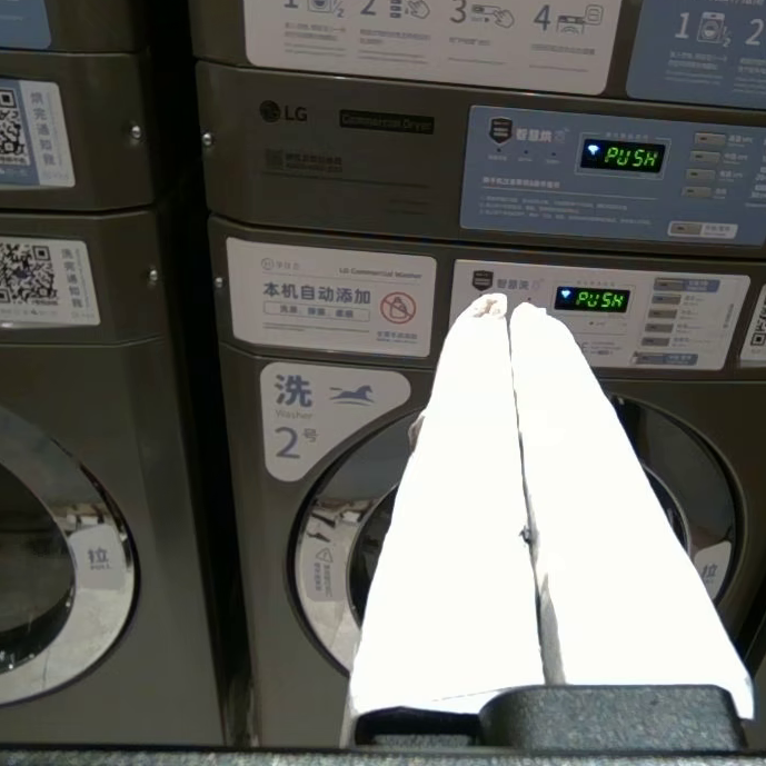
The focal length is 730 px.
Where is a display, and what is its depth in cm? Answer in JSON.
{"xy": [610, 156], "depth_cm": 59.3}
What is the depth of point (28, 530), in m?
0.815
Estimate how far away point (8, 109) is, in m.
0.570
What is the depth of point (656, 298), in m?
0.667
